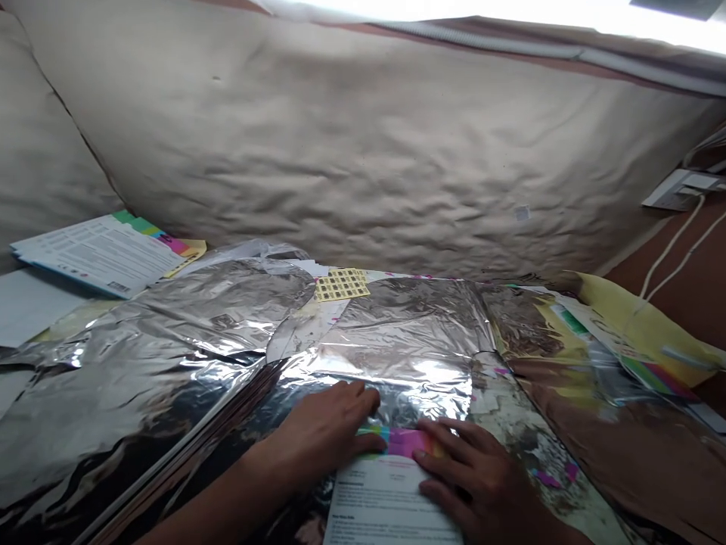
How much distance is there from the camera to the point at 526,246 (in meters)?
0.556

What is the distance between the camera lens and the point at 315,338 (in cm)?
44.4

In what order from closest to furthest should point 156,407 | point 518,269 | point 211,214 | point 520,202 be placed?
1. point 156,407
2. point 520,202
3. point 211,214
4. point 518,269

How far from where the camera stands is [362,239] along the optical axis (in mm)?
579

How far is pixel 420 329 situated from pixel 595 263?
1.779ft

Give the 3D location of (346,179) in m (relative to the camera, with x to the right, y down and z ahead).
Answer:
(-0.031, -0.243, 0.470)

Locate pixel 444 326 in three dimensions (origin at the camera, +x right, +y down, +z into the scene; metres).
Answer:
(0.174, 0.154, 0.493)

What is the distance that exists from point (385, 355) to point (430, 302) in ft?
0.716

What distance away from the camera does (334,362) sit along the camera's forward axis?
1.307ft

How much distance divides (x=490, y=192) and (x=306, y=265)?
0.479 metres

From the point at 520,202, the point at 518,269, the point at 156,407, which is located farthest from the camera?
the point at 518,269

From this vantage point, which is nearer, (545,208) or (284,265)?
(545,208)

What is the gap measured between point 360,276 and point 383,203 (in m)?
0.250

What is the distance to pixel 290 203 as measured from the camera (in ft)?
1.718

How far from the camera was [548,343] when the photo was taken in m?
0.504

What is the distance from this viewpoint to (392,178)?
45.9 cm

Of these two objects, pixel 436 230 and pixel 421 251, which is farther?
pixel 421 251

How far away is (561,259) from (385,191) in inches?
20.33

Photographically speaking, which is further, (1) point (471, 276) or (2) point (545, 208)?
(1) point (471, 276)

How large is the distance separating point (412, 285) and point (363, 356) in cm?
28.2

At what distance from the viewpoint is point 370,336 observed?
0.456 meters

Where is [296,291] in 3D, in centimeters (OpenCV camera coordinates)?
(-14.6, 5.7, 54.3)

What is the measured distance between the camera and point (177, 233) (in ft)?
2.085
